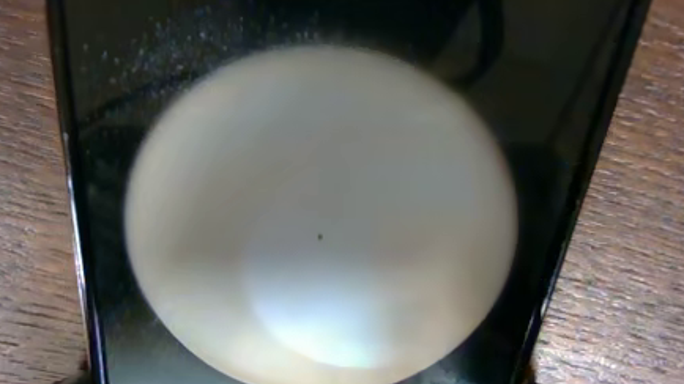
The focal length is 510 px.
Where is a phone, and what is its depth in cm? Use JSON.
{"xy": [511, 14], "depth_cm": 6.4}
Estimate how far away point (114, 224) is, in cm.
7.6
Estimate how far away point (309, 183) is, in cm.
7.0
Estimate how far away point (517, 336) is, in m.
0.086
